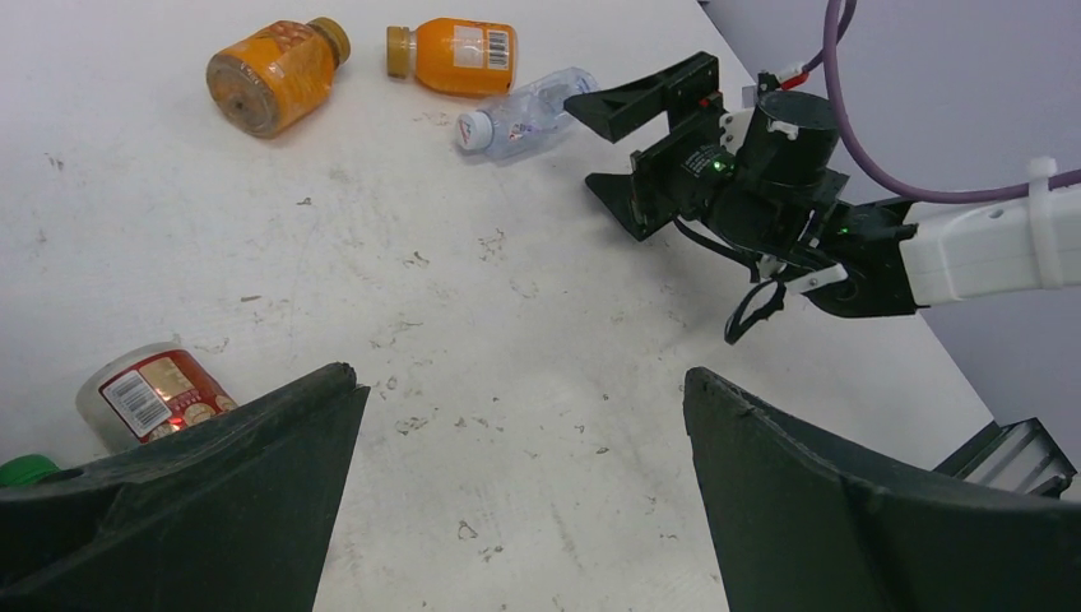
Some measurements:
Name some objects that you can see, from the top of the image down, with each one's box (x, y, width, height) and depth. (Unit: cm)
1. orange plastic bottle: [386, 18, 130, 79], 49.2 cm
2. orange plastic bottle: [207, 18, 144, 120], 39.2 cm
3. clear plastic bottle: [456, 68, 142, 91], 52.3 cm
4. clear plastic bottle: [75, 342, 162, 111], 28.0 cm

